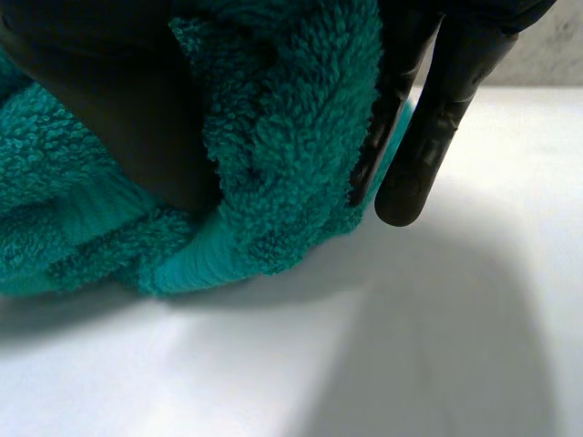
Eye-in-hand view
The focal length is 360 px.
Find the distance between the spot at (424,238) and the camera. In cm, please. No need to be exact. Looks like 16 cm.
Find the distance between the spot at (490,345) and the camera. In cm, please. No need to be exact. Looks like 11 cm.
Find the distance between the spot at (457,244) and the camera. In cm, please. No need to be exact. Looks like 15 cm.
